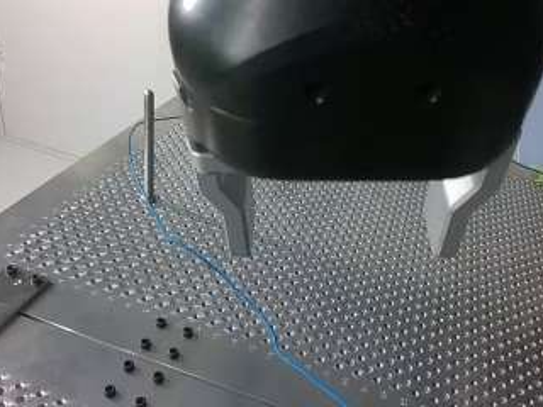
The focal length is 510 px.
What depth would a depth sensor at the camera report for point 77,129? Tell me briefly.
Point 77,129 sits about 1.920 m away.

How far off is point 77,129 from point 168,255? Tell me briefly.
My estimate is 1.450 m.

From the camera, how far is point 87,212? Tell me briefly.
Approximately 0.675 m.

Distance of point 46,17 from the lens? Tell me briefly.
Point 46,17 sits about 1.731 m away.

